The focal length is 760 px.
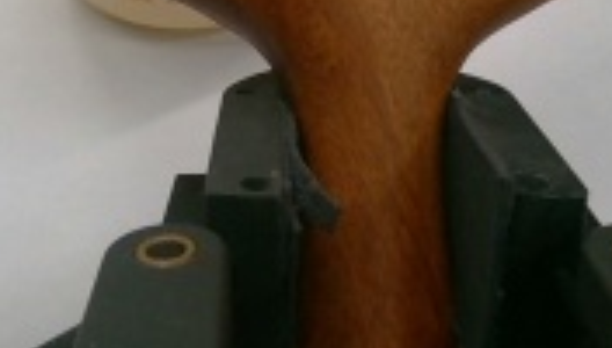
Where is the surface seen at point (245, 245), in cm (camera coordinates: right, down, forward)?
(-0.6, 0.7, 7.3)

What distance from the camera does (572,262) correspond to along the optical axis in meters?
0.072

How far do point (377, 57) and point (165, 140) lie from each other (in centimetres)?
16.9

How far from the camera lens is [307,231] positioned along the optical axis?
0.087 metres

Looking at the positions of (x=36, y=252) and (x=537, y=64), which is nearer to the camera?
(x=36, y=252)

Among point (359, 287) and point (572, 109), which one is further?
point (572, 109)

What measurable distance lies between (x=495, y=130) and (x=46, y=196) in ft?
0.579

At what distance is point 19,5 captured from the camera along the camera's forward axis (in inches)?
11.20

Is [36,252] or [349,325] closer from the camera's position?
[349,325]

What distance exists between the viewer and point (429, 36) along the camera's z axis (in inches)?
3.33

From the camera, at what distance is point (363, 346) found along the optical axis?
8.4 cm

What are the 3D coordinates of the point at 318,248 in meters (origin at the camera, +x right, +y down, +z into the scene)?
(0.001, 0.008, 0.086)

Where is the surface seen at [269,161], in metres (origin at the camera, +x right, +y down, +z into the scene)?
(-0.004, -0.001, 0.076)

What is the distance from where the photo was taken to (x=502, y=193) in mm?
71

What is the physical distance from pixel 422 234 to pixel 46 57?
0.216 meters

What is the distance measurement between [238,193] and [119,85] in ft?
0.654

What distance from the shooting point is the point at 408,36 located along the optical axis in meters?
0.084

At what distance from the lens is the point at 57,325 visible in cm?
19.9

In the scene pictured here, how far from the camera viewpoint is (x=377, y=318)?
84mm

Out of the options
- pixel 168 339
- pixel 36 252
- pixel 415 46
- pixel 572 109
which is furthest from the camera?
pixel 572 109

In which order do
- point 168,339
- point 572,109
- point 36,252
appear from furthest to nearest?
1. point 572,109
2. point 36,252
3. point 168,339
